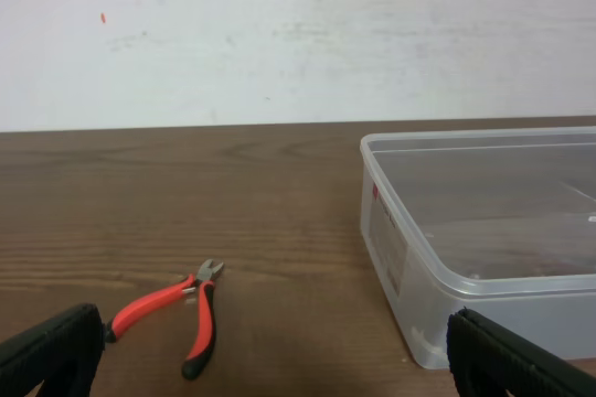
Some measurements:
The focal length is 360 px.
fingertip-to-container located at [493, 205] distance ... 376 mm.
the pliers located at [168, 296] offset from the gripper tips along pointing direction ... 157 mm.
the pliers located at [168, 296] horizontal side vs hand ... Left.
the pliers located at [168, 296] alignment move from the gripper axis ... 89 mm to the left, 128 mm down.
